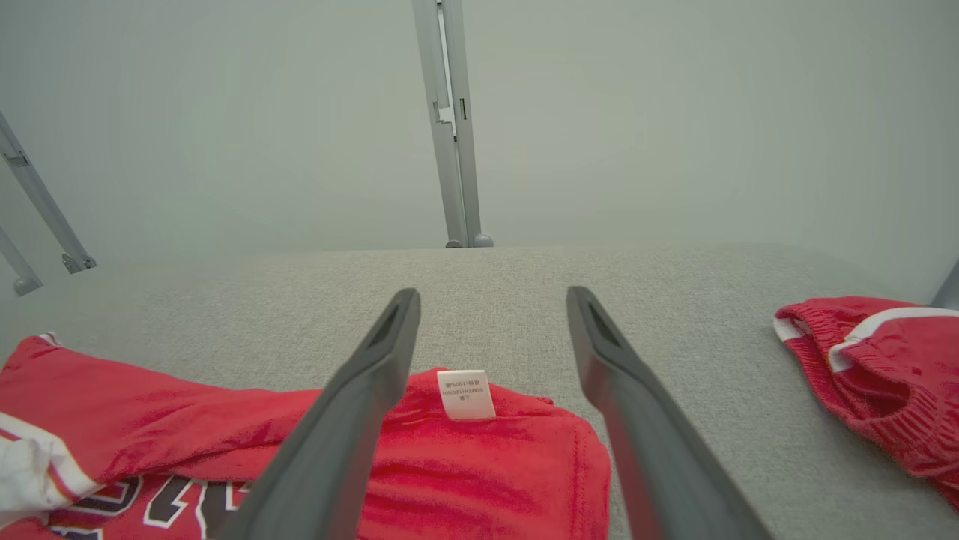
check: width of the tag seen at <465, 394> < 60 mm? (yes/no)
Yes
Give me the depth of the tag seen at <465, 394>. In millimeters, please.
195 mm
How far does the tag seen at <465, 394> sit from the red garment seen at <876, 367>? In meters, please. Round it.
0.23 m
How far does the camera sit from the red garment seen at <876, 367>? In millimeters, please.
194 mm
